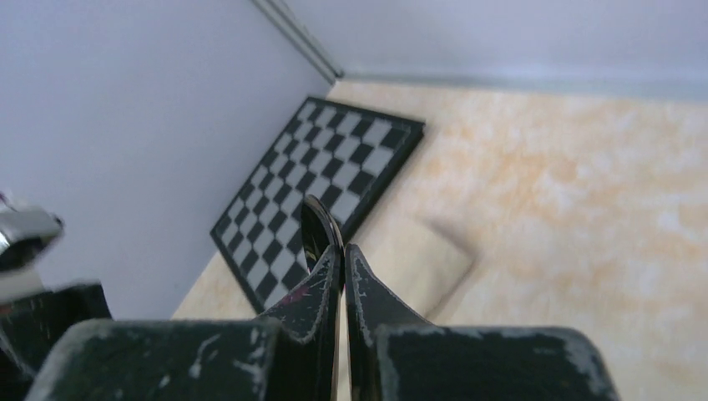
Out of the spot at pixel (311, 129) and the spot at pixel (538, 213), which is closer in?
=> spot at pixel (538, 213)
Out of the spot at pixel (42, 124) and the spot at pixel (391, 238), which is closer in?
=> spot at pixel (391, 238)
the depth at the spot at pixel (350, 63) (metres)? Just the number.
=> 0.666
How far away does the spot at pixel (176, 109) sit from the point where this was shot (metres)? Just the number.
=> 0.590
